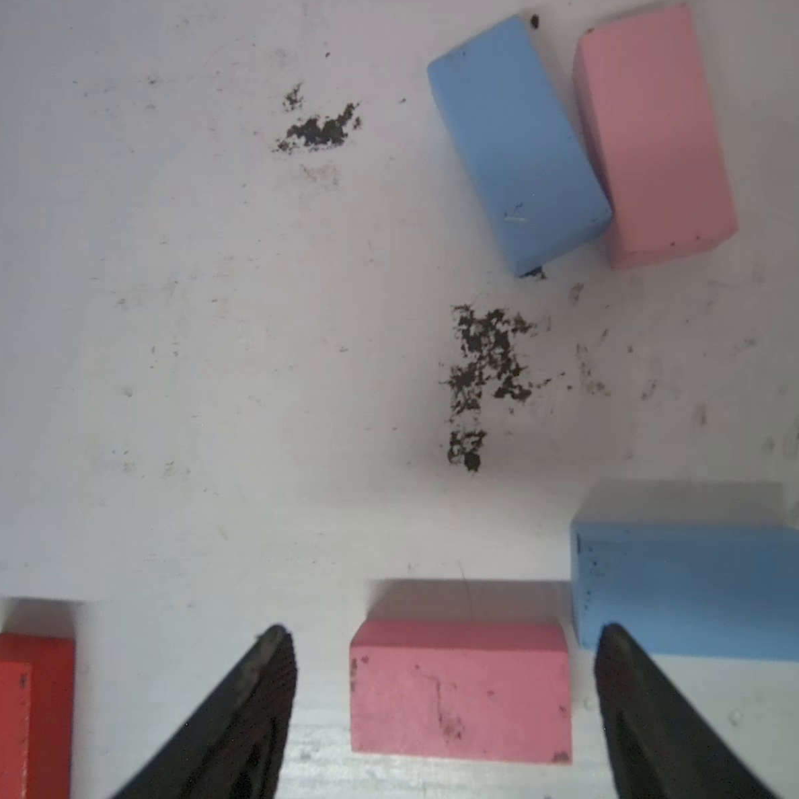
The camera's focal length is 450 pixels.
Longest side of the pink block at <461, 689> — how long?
6.0cm

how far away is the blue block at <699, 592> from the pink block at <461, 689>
6.8cm

